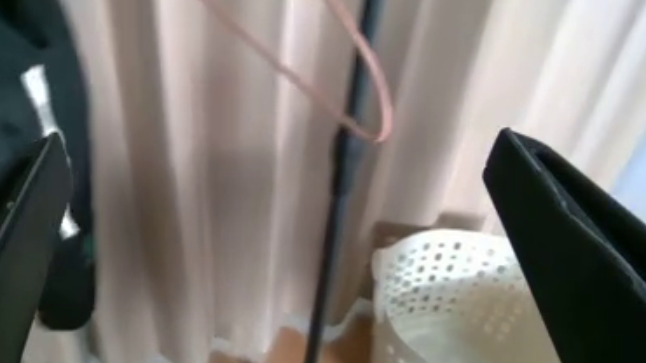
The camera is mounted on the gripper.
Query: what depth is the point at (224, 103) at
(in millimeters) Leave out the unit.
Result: 917
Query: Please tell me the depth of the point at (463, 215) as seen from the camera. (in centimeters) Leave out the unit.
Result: 141.2
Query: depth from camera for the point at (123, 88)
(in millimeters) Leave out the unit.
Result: 815
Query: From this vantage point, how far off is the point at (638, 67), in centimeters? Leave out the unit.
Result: 128.9
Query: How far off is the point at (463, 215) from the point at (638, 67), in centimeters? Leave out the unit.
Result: 47.1
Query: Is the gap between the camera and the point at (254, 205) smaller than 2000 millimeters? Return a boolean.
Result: True
